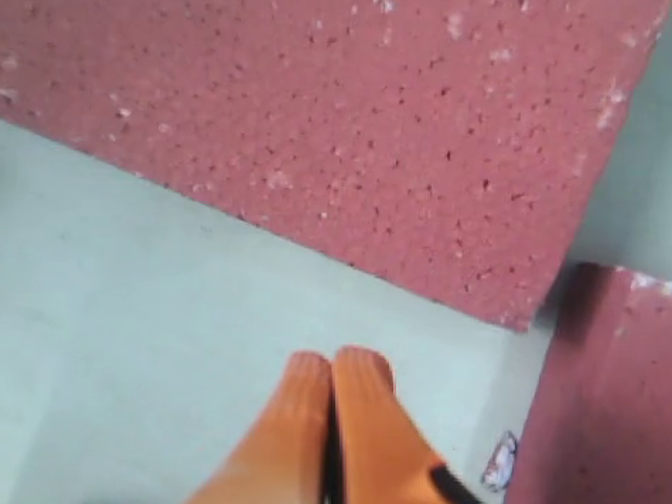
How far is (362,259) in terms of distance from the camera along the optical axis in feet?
0.557

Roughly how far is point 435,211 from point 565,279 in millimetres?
65

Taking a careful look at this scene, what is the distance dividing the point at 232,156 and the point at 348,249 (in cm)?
3.7

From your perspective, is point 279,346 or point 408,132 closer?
point 408,132

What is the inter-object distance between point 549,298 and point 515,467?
0.051 meters

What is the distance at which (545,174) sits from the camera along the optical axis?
0.168 metres

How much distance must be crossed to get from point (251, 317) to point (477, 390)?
0.239 ft

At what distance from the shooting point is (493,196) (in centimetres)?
16.8

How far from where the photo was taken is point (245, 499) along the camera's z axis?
0.074m

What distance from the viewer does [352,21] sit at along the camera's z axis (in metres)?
0.171

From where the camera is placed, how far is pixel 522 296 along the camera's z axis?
0.168 metres

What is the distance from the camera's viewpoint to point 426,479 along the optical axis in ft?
0.261

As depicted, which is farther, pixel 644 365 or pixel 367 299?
pixel 367 299

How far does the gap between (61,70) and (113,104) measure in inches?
0.63

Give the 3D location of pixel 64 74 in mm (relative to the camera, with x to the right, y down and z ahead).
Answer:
(-68, -45, 175)

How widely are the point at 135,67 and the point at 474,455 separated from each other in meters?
0.148

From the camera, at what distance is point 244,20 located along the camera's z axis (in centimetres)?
17.2

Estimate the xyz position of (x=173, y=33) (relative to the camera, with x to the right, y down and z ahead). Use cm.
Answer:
(-4.1, -5.5, 17.3)

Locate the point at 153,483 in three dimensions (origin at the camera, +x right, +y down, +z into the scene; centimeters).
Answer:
(-5.6, 7.1, 22.1)

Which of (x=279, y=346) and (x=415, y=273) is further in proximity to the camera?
(x=279, y=346)

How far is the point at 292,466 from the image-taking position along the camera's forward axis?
0.267ft
